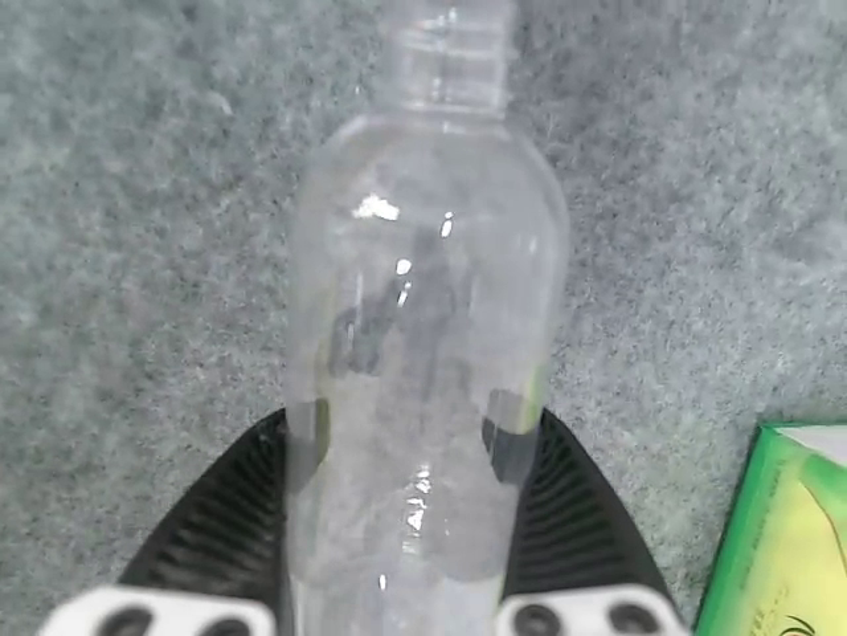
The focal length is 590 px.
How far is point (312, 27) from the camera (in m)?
0.144
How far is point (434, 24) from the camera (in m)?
0.145
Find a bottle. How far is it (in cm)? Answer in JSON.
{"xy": [428, 241], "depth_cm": 15.0}
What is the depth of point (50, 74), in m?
0.132
